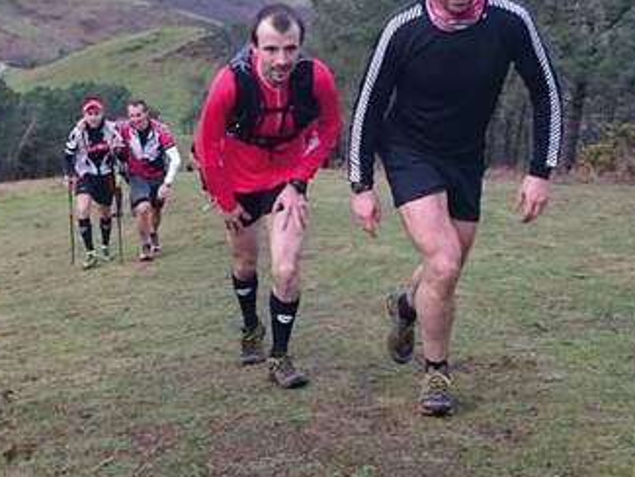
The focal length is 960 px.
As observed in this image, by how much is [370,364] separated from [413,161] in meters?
1.84

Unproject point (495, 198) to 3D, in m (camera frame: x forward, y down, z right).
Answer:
(20.09, -0.84, 3.64)

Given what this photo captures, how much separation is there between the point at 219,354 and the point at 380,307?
217 cm

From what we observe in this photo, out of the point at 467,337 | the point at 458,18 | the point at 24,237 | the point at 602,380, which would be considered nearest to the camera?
the point at 458,18

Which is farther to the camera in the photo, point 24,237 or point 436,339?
point 24,237

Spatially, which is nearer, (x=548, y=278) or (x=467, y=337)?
(x=467, y=337)

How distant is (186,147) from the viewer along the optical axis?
73338mm

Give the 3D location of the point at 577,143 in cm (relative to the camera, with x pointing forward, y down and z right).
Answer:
(3948, -385, 1043)

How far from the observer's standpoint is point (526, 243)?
13.1m

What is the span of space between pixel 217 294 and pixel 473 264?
2999mm

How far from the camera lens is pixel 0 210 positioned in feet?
84.4

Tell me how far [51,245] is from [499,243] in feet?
27.8

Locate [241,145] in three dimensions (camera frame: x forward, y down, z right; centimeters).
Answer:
(650, -63, -52)

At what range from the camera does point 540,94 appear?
5.86 meters

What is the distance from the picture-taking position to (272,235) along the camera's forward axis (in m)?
6.42

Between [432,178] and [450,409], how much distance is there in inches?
53.2

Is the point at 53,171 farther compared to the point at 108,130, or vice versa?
the point at 53,171

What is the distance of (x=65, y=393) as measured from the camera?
678 centimetres

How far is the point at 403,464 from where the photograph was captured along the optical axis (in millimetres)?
5131

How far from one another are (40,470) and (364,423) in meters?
1.84

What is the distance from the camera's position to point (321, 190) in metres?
23.7

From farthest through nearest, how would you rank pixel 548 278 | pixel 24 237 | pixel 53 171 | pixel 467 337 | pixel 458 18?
pixel 53 171, pixel 24 237, pixel 548 278, pixel 467 337, pixel 458 18

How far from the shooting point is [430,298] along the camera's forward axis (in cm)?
568
